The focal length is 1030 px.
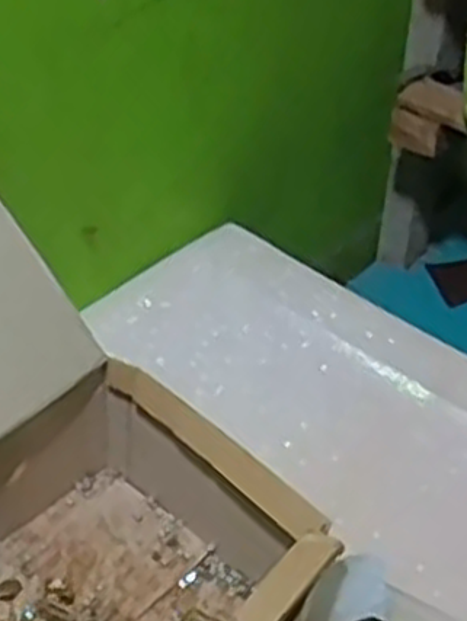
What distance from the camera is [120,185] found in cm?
83.3

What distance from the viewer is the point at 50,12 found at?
2.338 feet

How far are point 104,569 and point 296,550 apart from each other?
17.0cm

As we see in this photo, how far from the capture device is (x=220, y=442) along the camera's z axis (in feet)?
2.003

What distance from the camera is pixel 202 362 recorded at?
0.813m

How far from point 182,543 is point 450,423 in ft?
0.735

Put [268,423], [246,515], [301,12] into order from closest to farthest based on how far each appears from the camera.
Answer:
[246,515], [268,423], [301,12]

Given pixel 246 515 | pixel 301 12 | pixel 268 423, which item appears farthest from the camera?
pixel 301 12

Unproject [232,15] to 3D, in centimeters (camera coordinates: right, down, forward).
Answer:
(-0.1, -24.9, 88.3)

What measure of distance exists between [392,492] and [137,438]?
183 mm

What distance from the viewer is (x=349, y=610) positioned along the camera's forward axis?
602 mm

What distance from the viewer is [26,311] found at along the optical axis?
63.7cm

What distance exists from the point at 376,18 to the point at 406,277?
0.905ft

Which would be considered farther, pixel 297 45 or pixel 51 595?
pixel 297 45

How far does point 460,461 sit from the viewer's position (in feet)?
2.424

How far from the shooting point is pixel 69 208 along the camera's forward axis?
808 mm

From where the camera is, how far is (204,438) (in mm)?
618

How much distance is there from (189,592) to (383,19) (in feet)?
2.148

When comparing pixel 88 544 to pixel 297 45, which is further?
pixel 297 45

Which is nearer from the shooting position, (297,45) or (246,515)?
(246,515)

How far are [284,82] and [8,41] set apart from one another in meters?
0.362

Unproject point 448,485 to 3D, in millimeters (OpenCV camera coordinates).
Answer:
(152, 123, 719)

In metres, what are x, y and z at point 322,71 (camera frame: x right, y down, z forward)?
(0.089, -0.239, 1.041)
